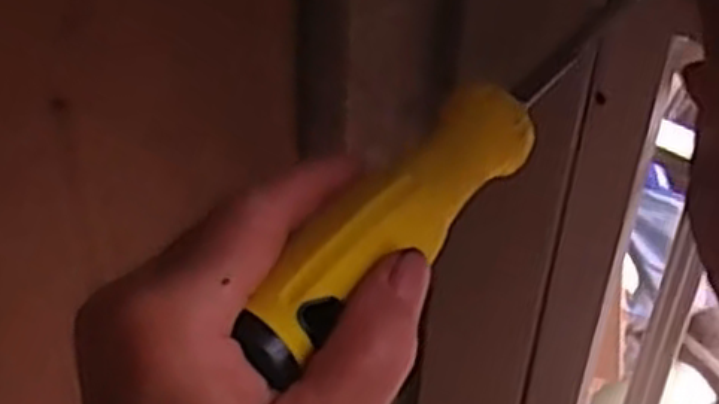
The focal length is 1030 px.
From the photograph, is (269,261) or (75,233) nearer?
(269,261)

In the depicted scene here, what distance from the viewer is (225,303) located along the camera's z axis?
0.236 metres

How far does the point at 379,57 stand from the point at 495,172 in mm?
152

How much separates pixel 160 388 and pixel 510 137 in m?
0.122

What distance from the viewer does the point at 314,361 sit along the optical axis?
0.797 ft

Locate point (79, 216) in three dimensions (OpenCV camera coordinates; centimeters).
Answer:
(-10.5, 0.6, 38.7)

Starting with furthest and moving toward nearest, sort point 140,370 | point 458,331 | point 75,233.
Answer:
1. point 458,331
2. point 75,233
3. point 140,370

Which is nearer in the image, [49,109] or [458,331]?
[49,109]

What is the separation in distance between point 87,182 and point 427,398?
0.940 ft

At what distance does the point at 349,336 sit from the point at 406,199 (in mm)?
44

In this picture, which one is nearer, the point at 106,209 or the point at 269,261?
the point at 269,261

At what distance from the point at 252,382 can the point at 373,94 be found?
22.0 centimetres

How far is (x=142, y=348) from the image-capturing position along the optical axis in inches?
8.97

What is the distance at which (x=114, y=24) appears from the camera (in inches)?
13.79

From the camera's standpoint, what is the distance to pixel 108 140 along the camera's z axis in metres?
0.376

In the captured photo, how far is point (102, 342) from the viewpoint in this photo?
239mm

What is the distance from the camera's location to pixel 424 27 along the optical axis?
0.438m

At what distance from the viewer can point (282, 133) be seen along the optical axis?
438 mm

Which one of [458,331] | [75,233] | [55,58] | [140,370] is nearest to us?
[140,370]

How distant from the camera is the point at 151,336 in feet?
0.744

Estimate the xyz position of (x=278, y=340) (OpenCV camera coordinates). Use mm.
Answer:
(-19, 33, 246)

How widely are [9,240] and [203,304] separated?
16.8 centimetres

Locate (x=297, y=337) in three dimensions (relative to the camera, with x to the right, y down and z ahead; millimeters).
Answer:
(-15, 32, 245)
